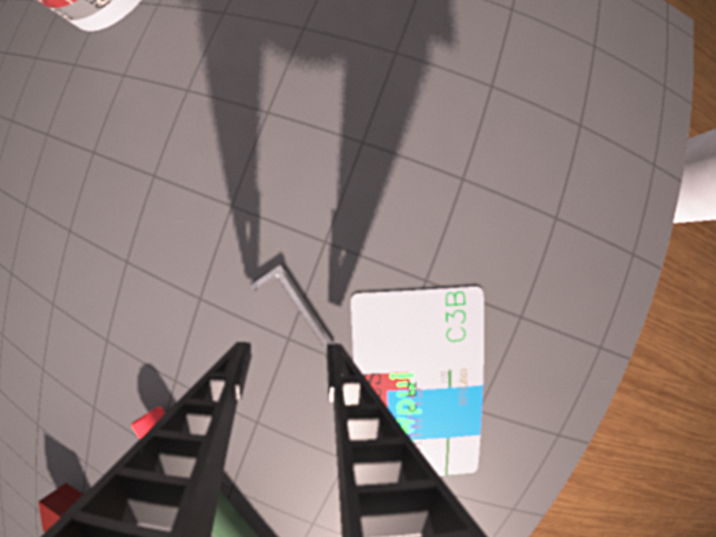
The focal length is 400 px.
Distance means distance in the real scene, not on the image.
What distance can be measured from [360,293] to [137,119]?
0.136 m

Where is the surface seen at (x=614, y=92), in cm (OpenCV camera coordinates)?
(12.1, -7.8, 14.9)

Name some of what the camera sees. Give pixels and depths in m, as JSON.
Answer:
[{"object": "card", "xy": [427, 366], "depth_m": 0.162}, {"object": "hex key", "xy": [295, 298], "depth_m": 0.162}]

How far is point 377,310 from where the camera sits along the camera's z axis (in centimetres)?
16.2

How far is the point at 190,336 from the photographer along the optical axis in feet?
0.559

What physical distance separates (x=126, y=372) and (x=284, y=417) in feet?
0.277

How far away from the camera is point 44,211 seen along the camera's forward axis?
17.4cm

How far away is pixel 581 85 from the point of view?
0.150 metres

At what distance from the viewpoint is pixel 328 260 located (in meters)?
0.163

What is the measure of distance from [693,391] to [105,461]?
130.2 cm

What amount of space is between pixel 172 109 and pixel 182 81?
1.5cm

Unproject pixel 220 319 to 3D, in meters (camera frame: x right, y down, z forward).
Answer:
(-0.060, 0.023, 0.169)

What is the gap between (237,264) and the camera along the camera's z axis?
0.167m

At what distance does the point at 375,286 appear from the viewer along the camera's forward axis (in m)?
0.163

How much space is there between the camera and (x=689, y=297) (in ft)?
2.703
